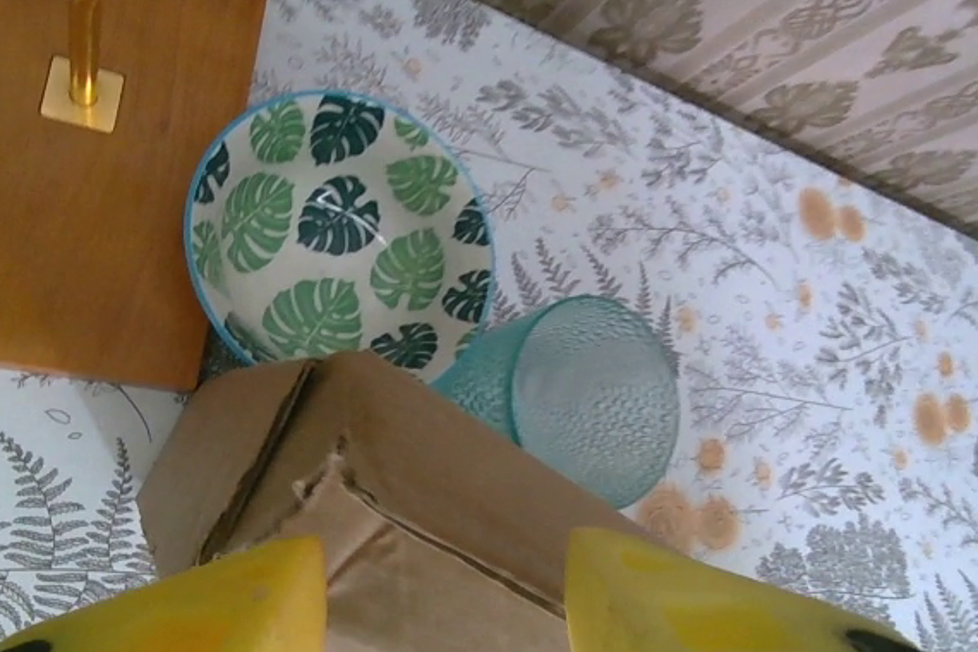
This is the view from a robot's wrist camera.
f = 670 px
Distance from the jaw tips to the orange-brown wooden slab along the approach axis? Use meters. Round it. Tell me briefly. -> Approximately 0.16 meters.
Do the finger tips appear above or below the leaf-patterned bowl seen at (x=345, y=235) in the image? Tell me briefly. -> In the image, the finger tips are below the leaf-patterned bowl seen at (x=345, y=235).
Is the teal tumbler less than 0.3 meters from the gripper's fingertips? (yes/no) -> yes
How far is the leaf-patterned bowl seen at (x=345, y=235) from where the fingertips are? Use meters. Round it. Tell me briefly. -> 0.22 meters.
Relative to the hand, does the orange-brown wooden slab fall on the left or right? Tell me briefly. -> Left, that's it.
